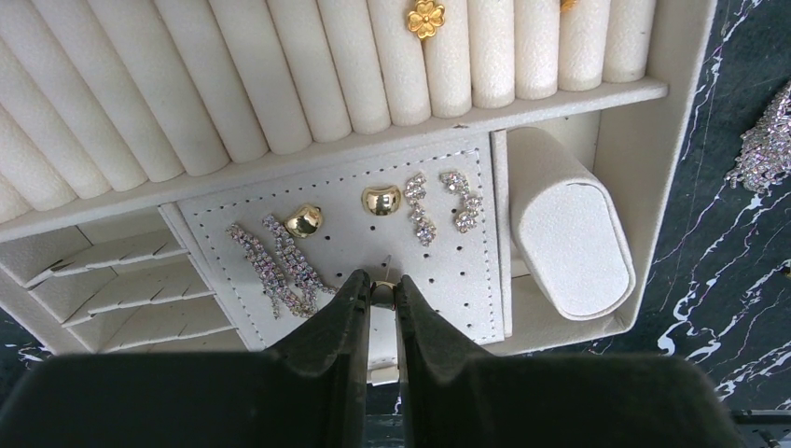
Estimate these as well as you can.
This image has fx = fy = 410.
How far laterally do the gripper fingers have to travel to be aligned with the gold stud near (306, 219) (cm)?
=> left by 2.5
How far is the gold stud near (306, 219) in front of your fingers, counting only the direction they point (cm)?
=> 0.5
